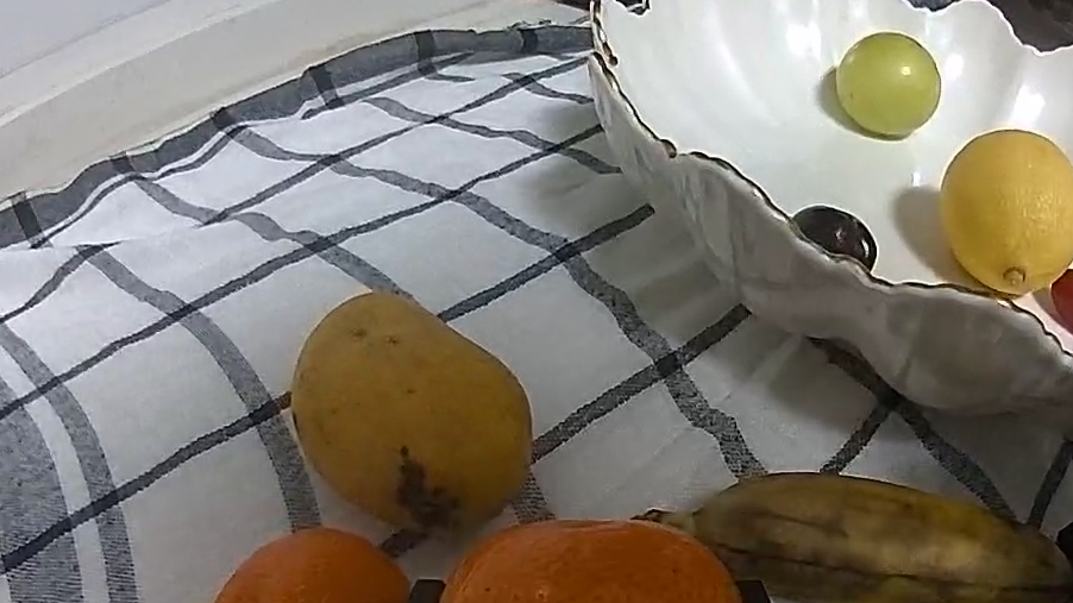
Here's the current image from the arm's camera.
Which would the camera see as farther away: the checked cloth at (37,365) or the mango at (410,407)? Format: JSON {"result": "checked cloth"}
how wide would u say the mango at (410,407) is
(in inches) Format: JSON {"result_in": 1.8}
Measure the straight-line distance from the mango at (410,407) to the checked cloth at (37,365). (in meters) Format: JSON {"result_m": 0.163}
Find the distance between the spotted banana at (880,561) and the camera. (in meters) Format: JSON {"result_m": 0.143}
